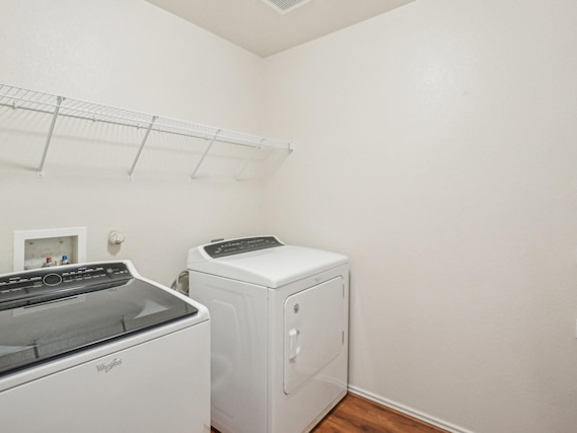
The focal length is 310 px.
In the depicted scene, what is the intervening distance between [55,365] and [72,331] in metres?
0.15

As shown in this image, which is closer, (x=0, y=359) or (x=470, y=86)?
(x=0, y=359)

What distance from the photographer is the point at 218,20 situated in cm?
209

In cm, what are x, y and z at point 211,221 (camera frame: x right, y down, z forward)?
(-57, 4, 231)

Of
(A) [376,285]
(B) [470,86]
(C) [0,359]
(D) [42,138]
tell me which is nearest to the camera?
(C) [0,359]

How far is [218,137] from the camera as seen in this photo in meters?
1.98

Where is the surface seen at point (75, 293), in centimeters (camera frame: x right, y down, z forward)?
(-94, 34, 137)

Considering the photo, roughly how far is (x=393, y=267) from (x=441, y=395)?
31.4 inches

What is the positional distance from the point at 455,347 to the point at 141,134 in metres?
2.25

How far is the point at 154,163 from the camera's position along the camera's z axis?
196 centimetres

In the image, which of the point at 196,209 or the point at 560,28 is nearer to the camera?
the point at 560,28

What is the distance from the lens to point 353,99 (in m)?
2.19

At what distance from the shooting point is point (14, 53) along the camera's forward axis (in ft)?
4.62

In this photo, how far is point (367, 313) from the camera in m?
2.17

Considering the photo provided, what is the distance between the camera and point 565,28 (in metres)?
1.53

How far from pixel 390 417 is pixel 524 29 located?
231cm

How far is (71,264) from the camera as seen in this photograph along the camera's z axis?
1.54m

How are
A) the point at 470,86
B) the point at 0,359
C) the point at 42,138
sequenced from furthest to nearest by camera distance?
the point at 470,86, the point at 42,138, the point at 0,359

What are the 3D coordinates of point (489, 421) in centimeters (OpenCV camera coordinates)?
(111, 113, 177)

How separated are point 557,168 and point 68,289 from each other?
7.78 ft

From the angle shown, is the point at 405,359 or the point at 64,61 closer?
the point at 64,61

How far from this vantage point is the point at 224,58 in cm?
236

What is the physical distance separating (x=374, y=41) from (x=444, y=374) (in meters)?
2.13
